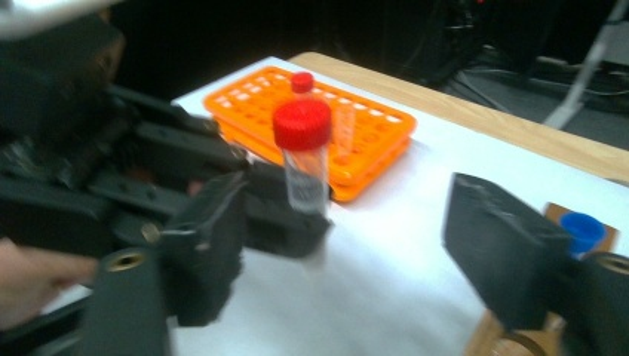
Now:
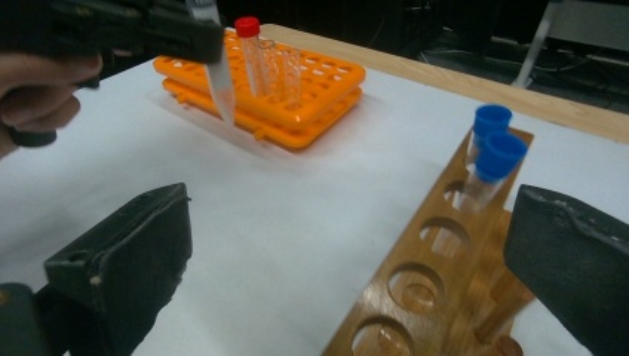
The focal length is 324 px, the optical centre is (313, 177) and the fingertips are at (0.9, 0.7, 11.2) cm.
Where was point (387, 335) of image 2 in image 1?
out of view
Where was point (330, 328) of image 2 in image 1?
out of view
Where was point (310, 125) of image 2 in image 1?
[360, 179]
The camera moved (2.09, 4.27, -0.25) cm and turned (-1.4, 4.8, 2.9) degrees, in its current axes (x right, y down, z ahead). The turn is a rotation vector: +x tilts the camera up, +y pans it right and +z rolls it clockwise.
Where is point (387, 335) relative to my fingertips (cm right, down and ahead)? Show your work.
Match in image 1: out of view, so can't triangulate
Depth by eye ≈ 12.4 cm
Right of the camera = (x − centre x) × depth ÷ focal length = (387 − 313) × 12.4 ÷ 324 = 2.8 cm
Down from the camera = (y − centre y) × depth ÷ focal length = (335 − 177) × 12.4 ÷ 324 = 6.0 cm
From the fingertips = (right, down, depth) − fingertips = (2.8, 6.0, 12.4) − (0.9, 0.7, 11.2) = (1.9, 5.3, 1.2) cm
Would the fingertips close on that exact spot? no
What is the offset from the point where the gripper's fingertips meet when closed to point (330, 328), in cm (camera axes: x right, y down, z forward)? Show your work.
Match in image 1: out of view, so can't triangulate
Depth by eye ≈ 20.6 cm
Right of the camera = (x − centre x) × depth ÷ focal length = (330 − 313) × 20.6 ÷ 324 = 1.1 cm
Down from the camera = (y − centre y) × depth ÷ focal length = (328 − 177) × 20.6 ÷ 324 = 9.6 cm
From the fingertips = (right, down, depth) − fingertips = (1.1, 9.6, 20.6) − (0.9, 0.7, 11.2) = (0.2, 8.9, 9.4) cm
Would the fingertips close on that exact spot? no
